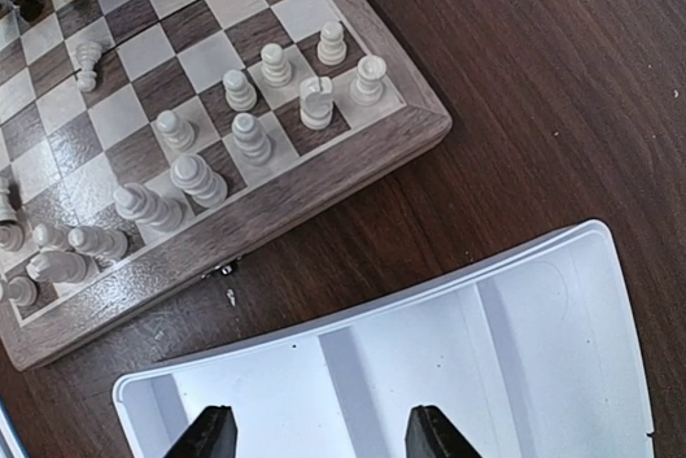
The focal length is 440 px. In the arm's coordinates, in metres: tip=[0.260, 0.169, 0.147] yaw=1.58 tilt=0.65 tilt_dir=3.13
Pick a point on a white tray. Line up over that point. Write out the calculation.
White tray: at (519, 341)
Where the gripper would land: (317, 357)
Error right in the image ≈ 0.115 m
Error up in the image ≈ 0.001 m
Image right, in the arm's axes = (cos(yaw), sin(yaw)) = (cos(1.58), sin(1.58)) = (-0.009, 1.000)
Image up, in the arm's axes = (-sin(yaw), cos(yaw)) = (-1.000, -0.009)
Move = error right × image right + error up × image up = 0.115 × (-0.009, 1.000) + 0.001 × (-1.000, -0.009) = (-0.002, 0.115) m
Goal = tip + move = (0.260, 0.169) + (-0.002, 0.115) = (0.258, 0.284) m
Distance to move = √((-0.002)² + 0.115²) = 0.115 m
Lined up to begin with (within 0.02 m)? 0.115 ≥ 0.02, so no
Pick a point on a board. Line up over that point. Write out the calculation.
Board: at (187, 11)
Where the gripper would land: (317, 357)
Error right in the image ≈ -0.075 m
Error up in the image ≈ 0.197 m
Image right, in the arm's axes = (cos(yaw), sin(yaw)) = (cos(1.58), sin(1.58)) = (-0.009, 1.000)
Image up, in the arm's axes = (-sin(yaw), cos(yaw)) = (-1.000, -0.009)
Move = error right × image right + error up × image up = -0.075 × (-0.009, 1.000) + 0.197 × (-1.000, -0.009) = (-0.196, -0.077) m
Goal = tip + move = (0.260, 0.169) + (-0.196, -0.077) = (0.064, 0.092) m
Distance to move = √((-0.196)² + (-0.077)²) = 0.211 m
Lined up to begin with (within 0.02 m)? 0.211 ≥ 0.02, so no
